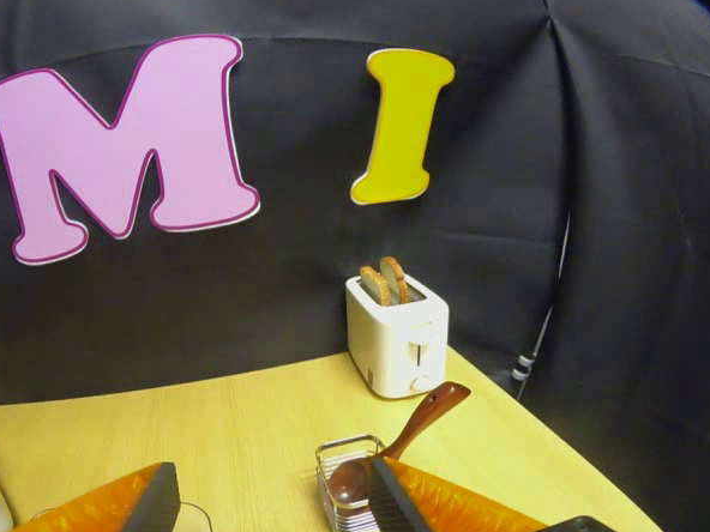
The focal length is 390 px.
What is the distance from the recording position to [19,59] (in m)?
0.278

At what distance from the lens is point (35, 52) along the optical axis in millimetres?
287

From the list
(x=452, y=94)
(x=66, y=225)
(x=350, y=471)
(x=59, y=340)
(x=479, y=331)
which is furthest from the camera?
(x=479, y=331)

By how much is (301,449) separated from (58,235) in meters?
0.483

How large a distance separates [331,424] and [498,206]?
54.0cm

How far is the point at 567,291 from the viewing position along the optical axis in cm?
73.4

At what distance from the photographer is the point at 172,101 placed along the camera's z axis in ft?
1.335

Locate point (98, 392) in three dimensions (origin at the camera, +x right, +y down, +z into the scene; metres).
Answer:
(-0.450, 0.255, 0.544)

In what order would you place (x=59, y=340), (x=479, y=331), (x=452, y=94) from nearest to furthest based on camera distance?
(x=59, y=340) → (x=452, y=94) → (x=479, y=331)

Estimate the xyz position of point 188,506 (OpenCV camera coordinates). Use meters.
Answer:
(-0.188, 0.339, 0.358)

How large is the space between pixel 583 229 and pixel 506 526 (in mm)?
761

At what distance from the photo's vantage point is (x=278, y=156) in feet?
1.706

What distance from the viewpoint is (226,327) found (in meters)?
0.604

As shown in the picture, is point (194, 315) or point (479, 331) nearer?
point (194, 315)

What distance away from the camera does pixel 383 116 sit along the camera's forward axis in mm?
567

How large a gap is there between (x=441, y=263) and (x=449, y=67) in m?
0.412

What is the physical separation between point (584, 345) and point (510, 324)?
18.5cm

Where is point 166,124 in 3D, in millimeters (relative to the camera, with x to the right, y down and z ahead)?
(-223, -212, 416)

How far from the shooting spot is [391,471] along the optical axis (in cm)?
12.6

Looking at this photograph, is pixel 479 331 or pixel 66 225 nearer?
pixel 66 225

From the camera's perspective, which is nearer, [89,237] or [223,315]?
[89,237]

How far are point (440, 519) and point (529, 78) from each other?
838mm

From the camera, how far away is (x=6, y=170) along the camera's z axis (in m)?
0.329
